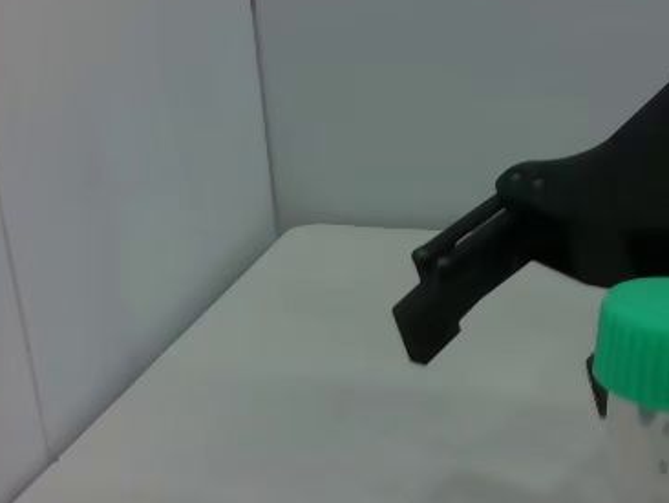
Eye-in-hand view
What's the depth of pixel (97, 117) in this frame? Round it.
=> About 66 cm.
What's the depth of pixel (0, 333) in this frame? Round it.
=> About 57 cm.
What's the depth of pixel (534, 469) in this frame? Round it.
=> About 59 cm.
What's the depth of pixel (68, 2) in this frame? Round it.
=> About 63 cm.
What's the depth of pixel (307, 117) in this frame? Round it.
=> About 93 cm.
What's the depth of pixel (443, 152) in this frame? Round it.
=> About 91 cm.
